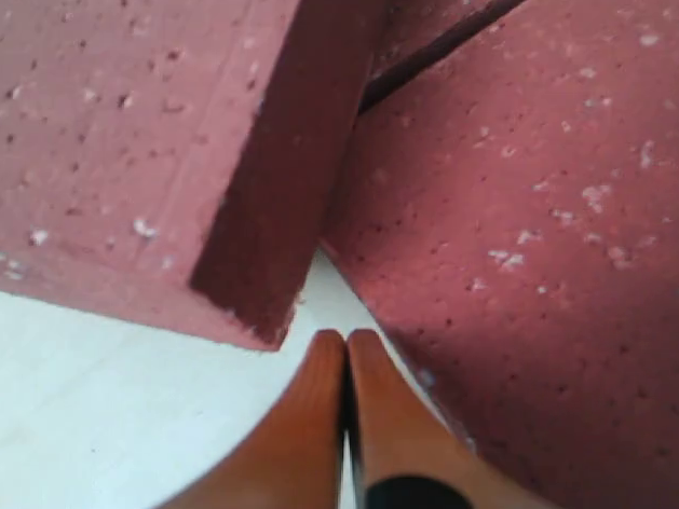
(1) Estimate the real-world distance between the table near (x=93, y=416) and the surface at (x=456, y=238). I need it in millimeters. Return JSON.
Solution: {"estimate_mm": 138}
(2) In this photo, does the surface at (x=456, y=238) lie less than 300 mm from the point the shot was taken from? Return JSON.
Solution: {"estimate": true}
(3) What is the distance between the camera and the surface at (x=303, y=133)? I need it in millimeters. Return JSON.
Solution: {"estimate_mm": 113}
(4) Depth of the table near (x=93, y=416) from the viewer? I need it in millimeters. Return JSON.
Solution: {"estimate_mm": 184}
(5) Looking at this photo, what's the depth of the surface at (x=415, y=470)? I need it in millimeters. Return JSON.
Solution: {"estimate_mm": 68}
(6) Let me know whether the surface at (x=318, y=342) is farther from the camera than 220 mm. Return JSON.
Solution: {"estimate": false}
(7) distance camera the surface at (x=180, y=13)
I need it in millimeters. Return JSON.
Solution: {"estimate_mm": 103}
